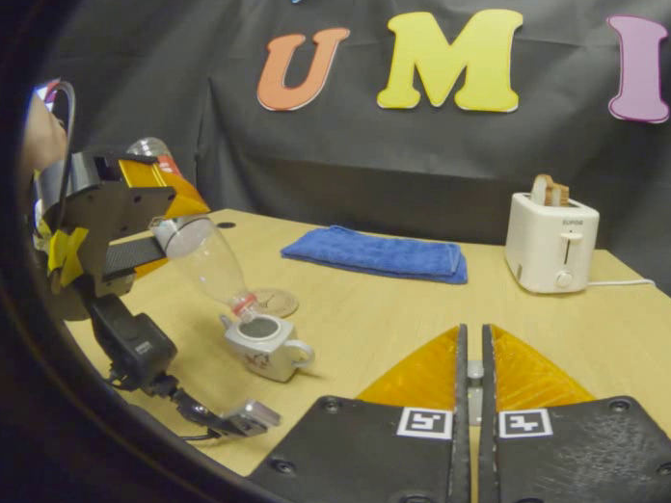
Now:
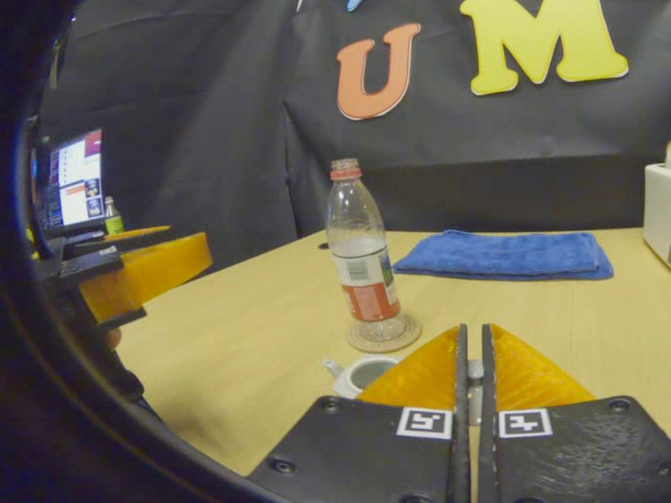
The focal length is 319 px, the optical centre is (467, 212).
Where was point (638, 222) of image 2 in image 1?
[501, 240]
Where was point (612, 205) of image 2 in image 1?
[481, 223]
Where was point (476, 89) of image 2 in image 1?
[381, 101]
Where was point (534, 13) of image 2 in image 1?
[450, 41]
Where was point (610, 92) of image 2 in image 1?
[497, 123]
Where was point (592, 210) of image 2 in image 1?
[461, 225]
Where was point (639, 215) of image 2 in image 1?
[503, 235]
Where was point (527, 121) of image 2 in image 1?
[419, 138]
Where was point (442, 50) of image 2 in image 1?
[361, 59]
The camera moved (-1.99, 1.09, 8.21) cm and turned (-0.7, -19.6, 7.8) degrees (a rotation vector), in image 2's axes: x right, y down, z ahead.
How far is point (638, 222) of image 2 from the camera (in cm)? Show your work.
Same point in image 1: (501, 240)
Lens distortion: too large to triangulate
Estimated depth ≈ 59.4 cm
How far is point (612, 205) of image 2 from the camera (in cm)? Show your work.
Same point in image 1: (481, 223)
Lens distortion: too large to triangulate
Estimated depth ≈ 60.6 cm
